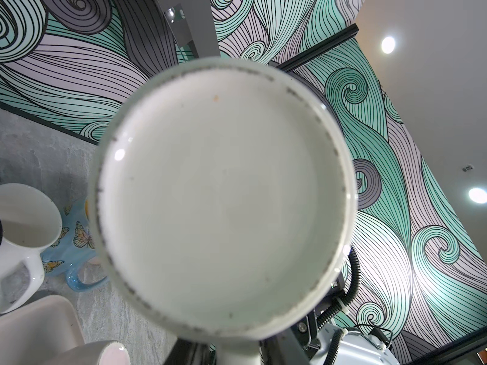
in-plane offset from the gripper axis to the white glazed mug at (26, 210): 10.9 inches left, 2.4 inches down
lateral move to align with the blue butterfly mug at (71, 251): 9.1 inches left
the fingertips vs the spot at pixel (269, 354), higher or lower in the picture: higher
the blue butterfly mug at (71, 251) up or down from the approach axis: down
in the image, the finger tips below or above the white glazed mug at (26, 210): below
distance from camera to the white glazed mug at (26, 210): 10.9 inches
